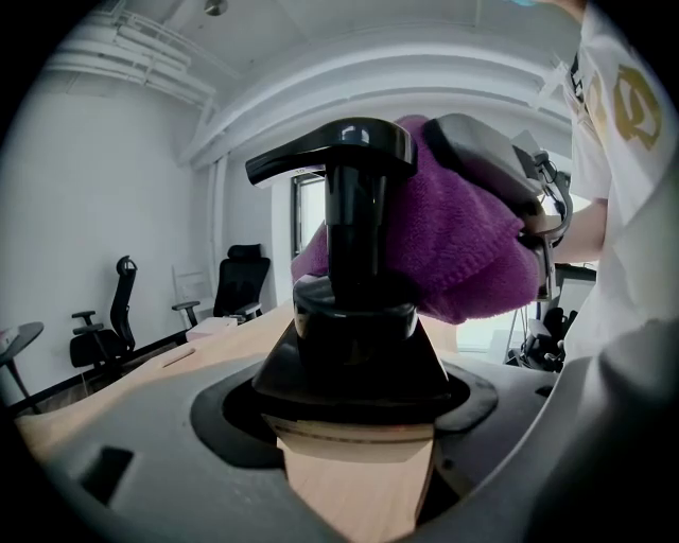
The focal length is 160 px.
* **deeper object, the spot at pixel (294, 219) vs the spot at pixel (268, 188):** the spot at pixel (294, 219)
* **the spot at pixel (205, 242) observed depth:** 5.0 ft
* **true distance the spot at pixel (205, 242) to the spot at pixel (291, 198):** 3.9 ft
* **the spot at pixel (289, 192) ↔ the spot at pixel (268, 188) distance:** 0.7 ft
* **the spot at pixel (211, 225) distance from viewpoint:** 4.3 ft
